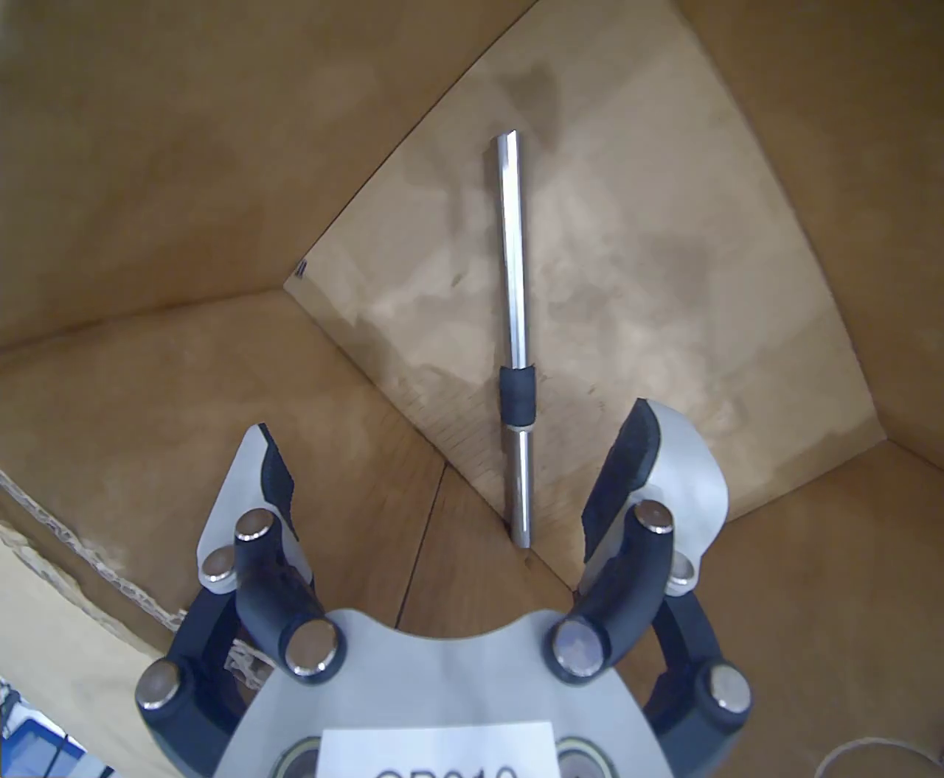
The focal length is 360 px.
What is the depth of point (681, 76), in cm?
14.0
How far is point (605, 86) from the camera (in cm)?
14.6
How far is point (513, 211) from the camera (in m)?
0.164
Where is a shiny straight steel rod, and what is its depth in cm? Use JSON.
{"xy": [516, 379], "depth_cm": 19.3}
